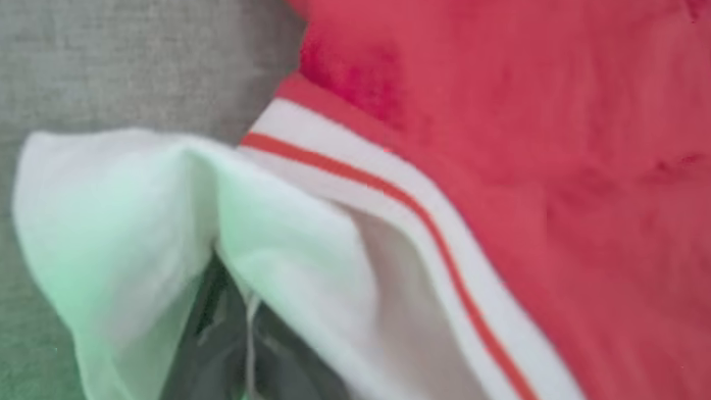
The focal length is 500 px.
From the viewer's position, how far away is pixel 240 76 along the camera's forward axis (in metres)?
0.143

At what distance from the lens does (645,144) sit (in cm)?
20.1

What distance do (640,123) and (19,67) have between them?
0.674 ft

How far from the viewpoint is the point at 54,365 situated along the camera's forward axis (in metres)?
0.106

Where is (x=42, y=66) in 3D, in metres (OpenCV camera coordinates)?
(-0.081, -0.035, 0.116)

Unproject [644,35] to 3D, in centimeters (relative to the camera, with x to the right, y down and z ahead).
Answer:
(10.3, -6.0, 20.1)

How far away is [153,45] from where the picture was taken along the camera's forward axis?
132mm

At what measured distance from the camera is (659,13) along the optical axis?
7.86 inches

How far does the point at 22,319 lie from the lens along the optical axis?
0.104 m

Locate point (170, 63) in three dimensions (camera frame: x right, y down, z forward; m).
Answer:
(-0.052, -0.038, 0.133)

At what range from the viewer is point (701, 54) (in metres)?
0.205

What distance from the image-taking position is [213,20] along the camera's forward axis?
14.3cm

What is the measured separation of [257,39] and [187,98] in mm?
31

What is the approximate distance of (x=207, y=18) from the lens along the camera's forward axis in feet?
0.467

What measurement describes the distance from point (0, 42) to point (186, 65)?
0.049m
